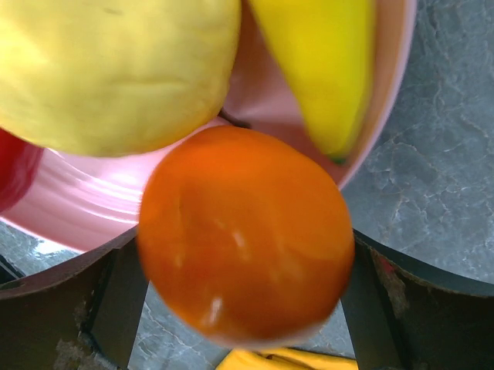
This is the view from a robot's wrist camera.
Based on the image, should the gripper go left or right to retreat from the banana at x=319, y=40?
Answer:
Left
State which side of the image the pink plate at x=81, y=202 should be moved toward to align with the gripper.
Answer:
Right
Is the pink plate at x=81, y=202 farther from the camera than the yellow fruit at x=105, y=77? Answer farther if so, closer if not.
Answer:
Farther
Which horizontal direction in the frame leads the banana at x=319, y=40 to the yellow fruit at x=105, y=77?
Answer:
Left
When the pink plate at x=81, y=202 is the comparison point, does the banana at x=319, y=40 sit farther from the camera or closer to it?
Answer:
Closer
